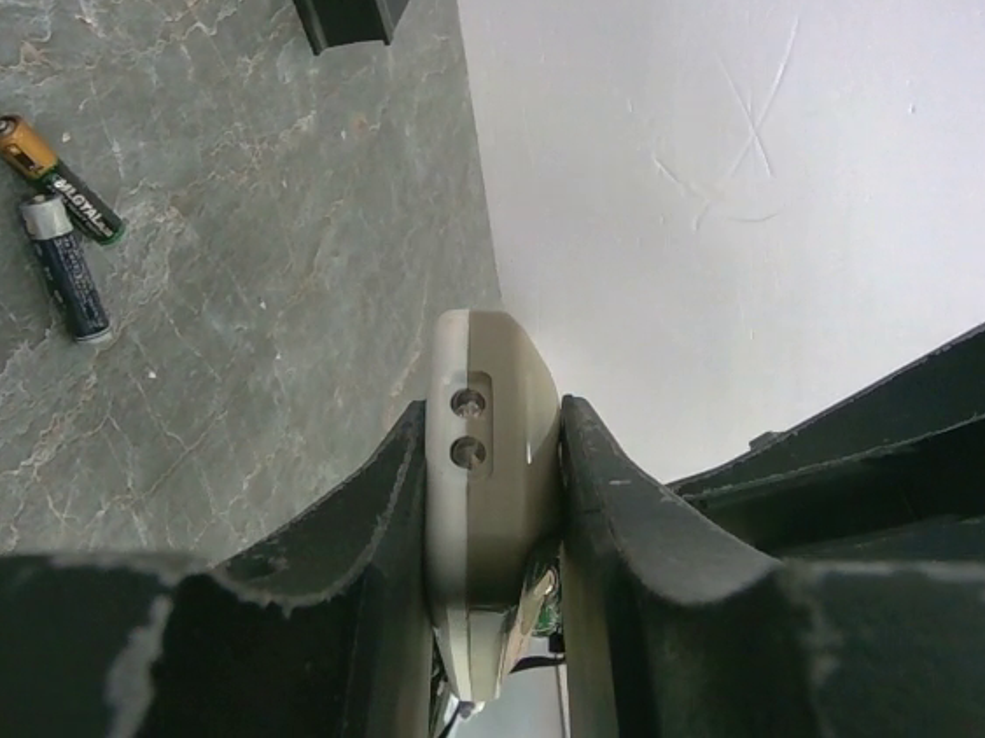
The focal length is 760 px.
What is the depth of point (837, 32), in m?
0.615
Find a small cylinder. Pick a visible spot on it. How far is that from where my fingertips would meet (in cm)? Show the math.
Where the fingertips would meet: at (499, 415), depth ≈ 14.9 cm
Small cylinder: at (46, 217), depth ≈ 19.3 cm
Ahead = object depth − fingertip depth = 19.3 − 14.9 = 4.4 cm
Right of the fingertips ≈ -11.7 cm
Down from the fingertips ≈ -4.5 cm
Total distance = √(ahead² + right² + down²) = √(4.4² + (-11.7)² + (-4.5)²) = 13.3 cm
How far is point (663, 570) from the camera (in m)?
0.071
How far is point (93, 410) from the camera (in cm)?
21.6
